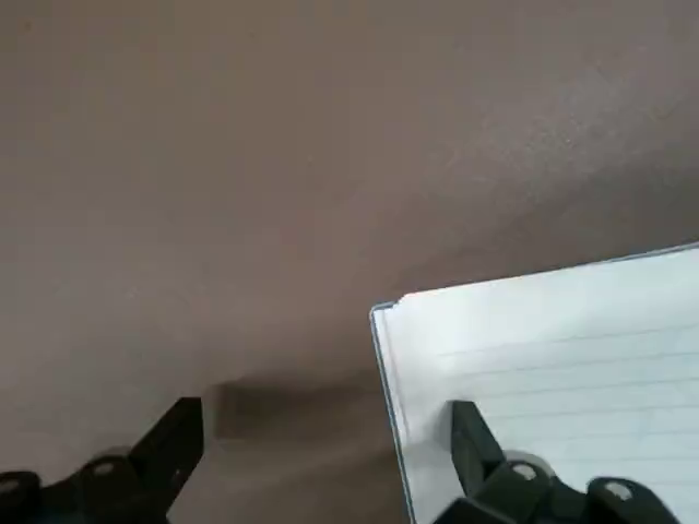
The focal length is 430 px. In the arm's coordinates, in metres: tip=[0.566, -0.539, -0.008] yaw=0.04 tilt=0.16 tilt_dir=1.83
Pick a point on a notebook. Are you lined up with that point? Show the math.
Notebook: pixel (545, 360)
Where the gripper would land: (328, 405)
Gap right in the image ≈ 0.074 m
Gap up in the image ≈ 0.019 m
Image right, in the arm's axes = (cos(yaw), sin(yaw)) = (cos(0.04), sin(0.04)) = (0.999, 0.040)
Image up, in the arm's axes = (-sin(yaw), cos(yaw)) = (-0.040, 0.999)
Move = gap right · image right + gap up · image up = 0.074 · (0.999, 0.040) + 0.019 · (-0.040, 0.999) = (0.073, 0.022) m
New position = tip + move = (0.566, -0.539) + (0.073, 0.022) = (0.639, -0.517) m
Distance to move = √(0.073² + 0.022²) = 0.076 m
Lined up (within 0.02 m)? 0.076 ≥ 0.02, so no
